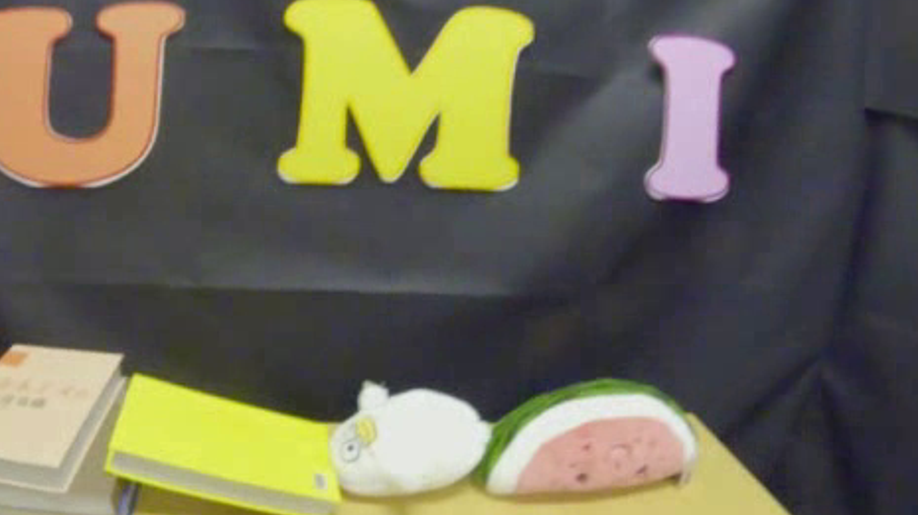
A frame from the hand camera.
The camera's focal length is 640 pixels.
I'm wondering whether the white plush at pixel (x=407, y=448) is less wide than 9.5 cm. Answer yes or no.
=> No.
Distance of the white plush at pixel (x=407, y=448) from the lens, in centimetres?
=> 66.2 cm from the camera.
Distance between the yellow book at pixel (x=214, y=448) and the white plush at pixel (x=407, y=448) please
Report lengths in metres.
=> About 0.205 m.
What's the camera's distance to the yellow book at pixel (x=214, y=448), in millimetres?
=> Looks like 624 mm.
